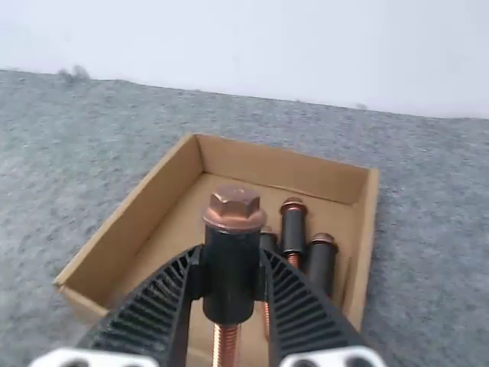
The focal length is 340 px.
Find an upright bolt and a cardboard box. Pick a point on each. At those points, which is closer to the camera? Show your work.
Upright bolt: at (233, 210), depth ≈ 10.8 cm
Cardboard box: at (131, 238), depth ≈ 24.7 cm
Compare the depths: 10.8 < 24.7
Answer: upright bolt
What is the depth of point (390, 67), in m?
0.358
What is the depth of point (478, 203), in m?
0.268
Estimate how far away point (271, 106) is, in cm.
38.7
